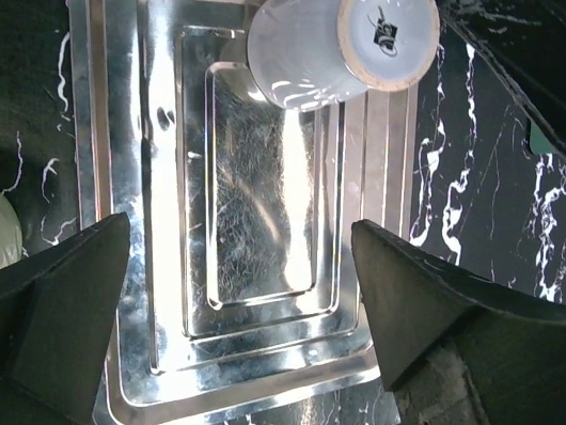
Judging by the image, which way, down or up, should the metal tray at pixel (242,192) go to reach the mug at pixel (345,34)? Up
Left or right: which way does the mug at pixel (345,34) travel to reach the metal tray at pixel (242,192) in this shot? Left
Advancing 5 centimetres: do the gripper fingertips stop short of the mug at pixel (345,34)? Yep
